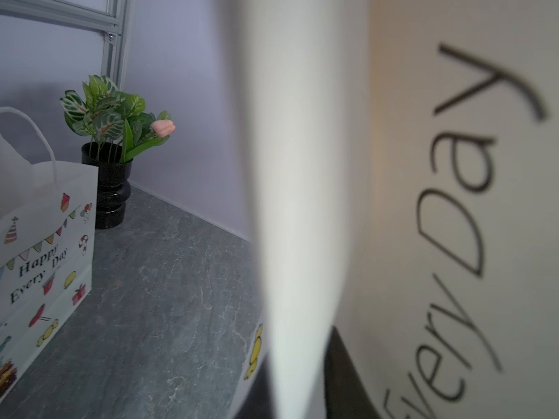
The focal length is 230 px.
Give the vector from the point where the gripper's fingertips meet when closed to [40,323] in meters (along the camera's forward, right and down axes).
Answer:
(0.296, -0.365, 0.111)

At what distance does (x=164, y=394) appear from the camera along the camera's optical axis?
1.409ft

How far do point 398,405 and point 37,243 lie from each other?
418 millimetres

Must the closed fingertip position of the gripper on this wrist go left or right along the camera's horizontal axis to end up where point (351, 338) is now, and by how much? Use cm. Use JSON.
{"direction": "right", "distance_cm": 1.9}

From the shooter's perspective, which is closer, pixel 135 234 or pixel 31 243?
pixel 31 243

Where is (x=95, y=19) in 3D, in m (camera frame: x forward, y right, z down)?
(0.584, -0.424, -0.414)

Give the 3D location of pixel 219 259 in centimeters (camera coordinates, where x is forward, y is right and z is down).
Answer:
(70.7, -17.1, 13.6)

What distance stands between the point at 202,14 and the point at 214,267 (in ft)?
2.033

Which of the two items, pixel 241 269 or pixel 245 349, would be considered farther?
pixel 241 269

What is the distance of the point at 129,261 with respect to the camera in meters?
0.590

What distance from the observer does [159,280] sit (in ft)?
1.914

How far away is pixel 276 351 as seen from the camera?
0.224 feet

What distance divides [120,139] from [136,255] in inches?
10.19

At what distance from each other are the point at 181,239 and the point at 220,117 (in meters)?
0.349

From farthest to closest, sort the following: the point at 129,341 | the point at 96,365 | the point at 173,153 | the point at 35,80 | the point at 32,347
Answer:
the point at 173,153, the point at 35,80, the point at 129,341, the point at 96,365, the point at 32,347

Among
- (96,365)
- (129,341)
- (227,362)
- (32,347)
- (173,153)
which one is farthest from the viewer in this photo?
(173,153)

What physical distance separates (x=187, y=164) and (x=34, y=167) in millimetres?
429

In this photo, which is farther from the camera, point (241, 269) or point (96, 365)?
point (241, 269)

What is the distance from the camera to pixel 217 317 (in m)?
0.571

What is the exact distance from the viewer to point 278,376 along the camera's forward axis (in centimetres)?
6.5

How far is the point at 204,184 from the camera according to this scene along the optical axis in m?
0.782

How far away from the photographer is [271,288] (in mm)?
75

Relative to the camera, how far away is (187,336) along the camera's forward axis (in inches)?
20.23

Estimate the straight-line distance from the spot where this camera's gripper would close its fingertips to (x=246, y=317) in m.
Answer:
0.553

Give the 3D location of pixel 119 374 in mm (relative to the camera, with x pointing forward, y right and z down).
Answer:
(428, -267, 261)

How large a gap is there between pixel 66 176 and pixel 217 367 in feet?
1.330

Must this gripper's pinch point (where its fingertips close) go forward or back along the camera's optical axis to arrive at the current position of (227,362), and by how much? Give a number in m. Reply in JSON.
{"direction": "forward", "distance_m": 0.411}
